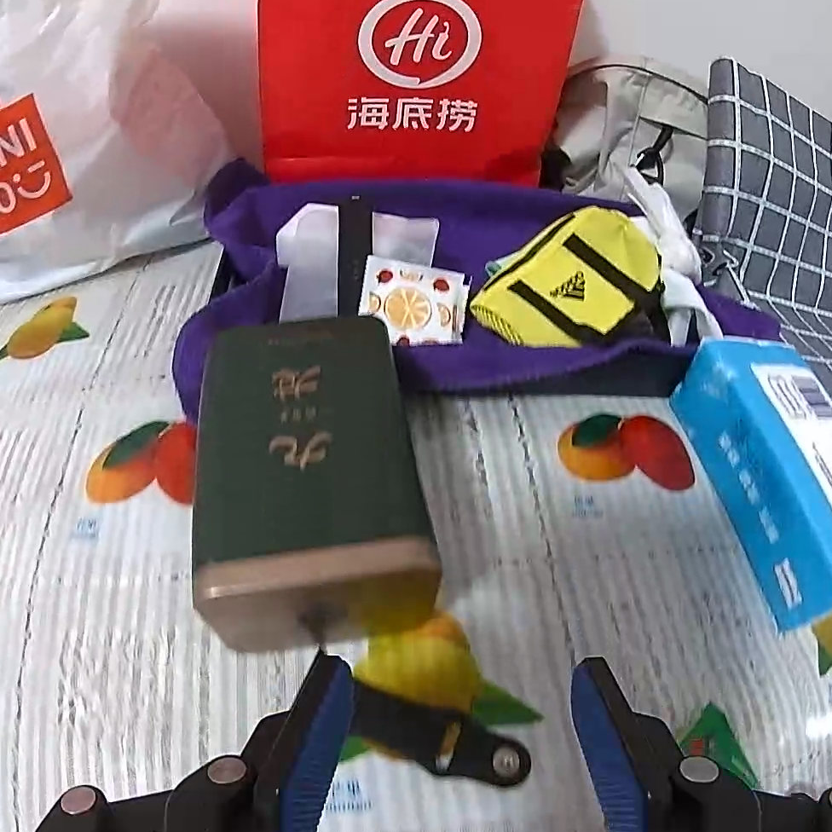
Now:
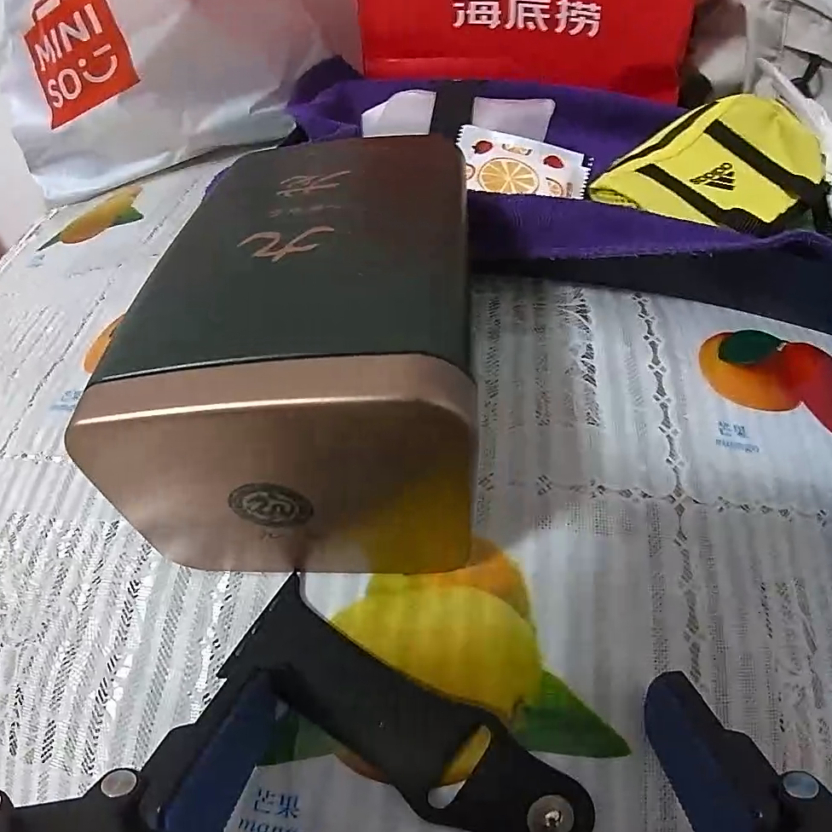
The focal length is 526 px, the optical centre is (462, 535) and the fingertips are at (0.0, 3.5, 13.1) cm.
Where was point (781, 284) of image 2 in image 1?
[620, 372]
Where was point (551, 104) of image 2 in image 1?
[437, 223]
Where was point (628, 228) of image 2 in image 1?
[504, 363]
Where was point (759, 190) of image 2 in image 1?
[605, 297]
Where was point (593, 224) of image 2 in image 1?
[479, 364]
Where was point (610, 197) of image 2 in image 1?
[486, 317]
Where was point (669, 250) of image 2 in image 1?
[534, 375]
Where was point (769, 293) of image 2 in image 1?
[611, 379]
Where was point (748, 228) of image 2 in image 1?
[594, 340]
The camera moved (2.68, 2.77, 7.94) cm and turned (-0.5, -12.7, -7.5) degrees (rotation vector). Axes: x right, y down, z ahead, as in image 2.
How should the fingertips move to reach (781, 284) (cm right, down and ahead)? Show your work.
Same point in image 1: (620, 372)
Lens distortion: too large to triangulate
Depth ≈ 16.7 cm
Right of the camera ≈ 13.0 cm
Down from the camera ≈ -10.3 cm
Offset = (right, down, depth) − fingertips = (13.0, -10.3, 16.7) − (0.0, 3.5, 13.1) = (13.0, -13.8, 3.6) cm
Would the fingertips close on that exact spot? no
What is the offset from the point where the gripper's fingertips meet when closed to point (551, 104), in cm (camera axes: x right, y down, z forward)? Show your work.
Same point in image 1: (437, 223)
Lens distortion: too large to triangulate
Depth ≈ 19.6 cm
Right of the camera ≈ 4.5 cm
Down from the camera ≈ -21.8 cm
Offset = (right, down, depth) − fingertips = (4.5, -21.8, 19.6) − (0.0, 3.5, 13.1) = (4.5, -25.3, 6.5) cm
Would the fingertips close on that exact spot? no
